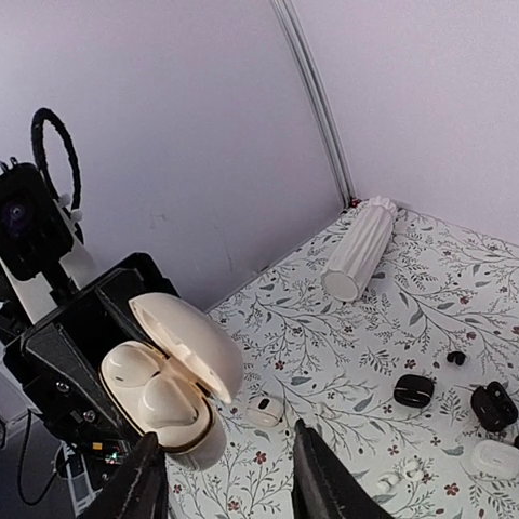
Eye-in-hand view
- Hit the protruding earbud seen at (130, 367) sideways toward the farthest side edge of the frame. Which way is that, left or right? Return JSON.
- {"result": "right"}
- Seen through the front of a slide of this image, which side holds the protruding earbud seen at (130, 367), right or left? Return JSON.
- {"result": "left"}
